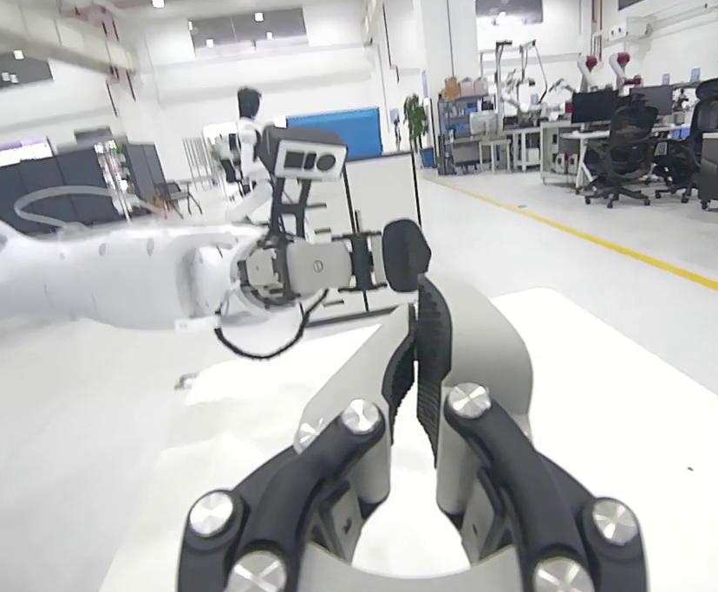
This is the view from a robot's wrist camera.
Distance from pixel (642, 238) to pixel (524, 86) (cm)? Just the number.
393.8
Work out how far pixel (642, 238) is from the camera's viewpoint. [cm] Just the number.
287.3
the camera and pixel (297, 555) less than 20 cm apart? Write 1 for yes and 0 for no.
1
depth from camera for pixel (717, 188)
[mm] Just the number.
2957
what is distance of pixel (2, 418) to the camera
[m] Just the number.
2.338
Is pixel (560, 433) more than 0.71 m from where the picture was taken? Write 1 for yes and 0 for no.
0
